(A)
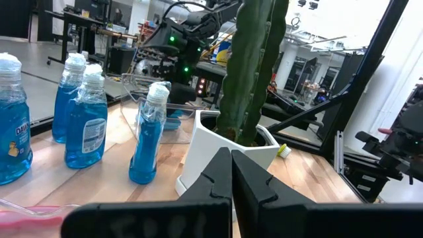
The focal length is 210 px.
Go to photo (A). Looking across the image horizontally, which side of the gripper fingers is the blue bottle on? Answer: left
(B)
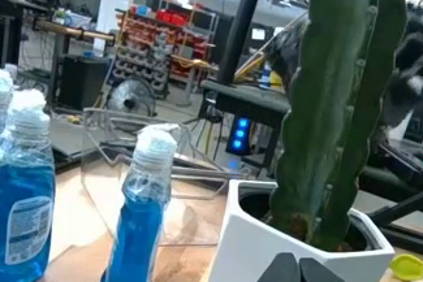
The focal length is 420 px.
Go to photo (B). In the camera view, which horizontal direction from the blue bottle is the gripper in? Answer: right
